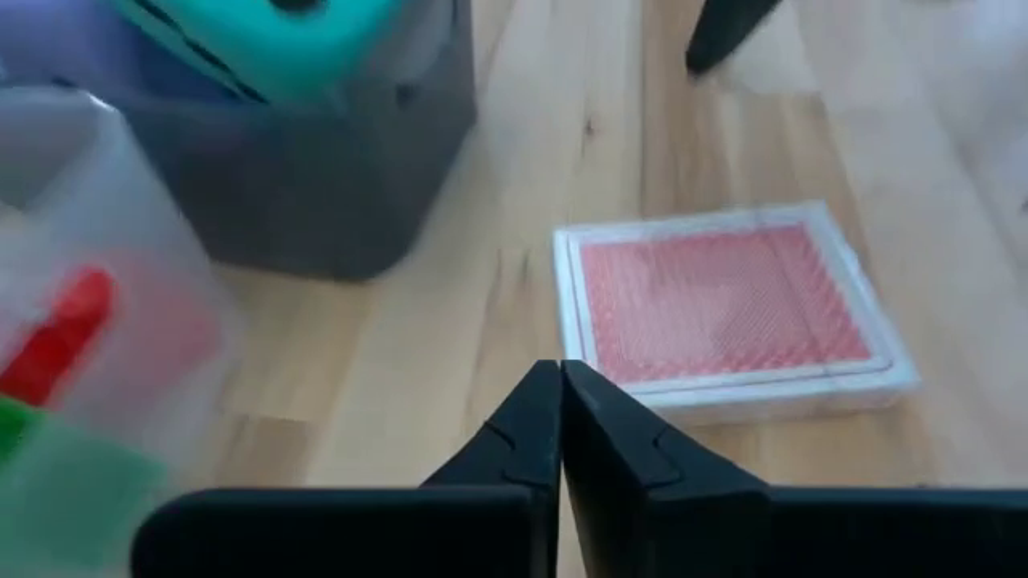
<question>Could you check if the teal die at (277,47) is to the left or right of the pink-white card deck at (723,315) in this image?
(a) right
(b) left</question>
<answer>(b) left</answer>
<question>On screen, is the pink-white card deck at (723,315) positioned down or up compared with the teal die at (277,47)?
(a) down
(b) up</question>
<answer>(a) down</answer>
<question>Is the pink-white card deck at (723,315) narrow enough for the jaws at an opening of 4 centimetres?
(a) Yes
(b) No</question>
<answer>(b) No</answer>
